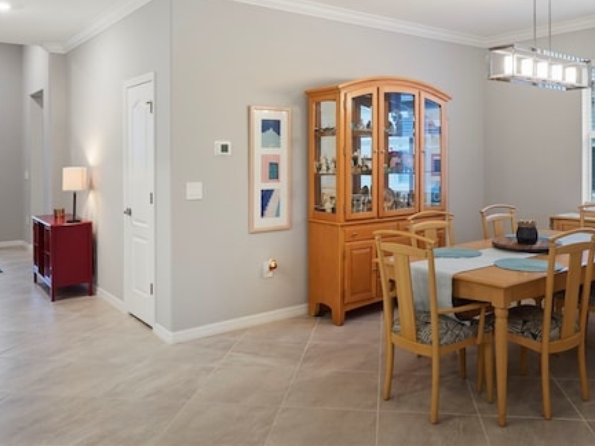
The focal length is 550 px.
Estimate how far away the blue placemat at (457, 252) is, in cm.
357.8
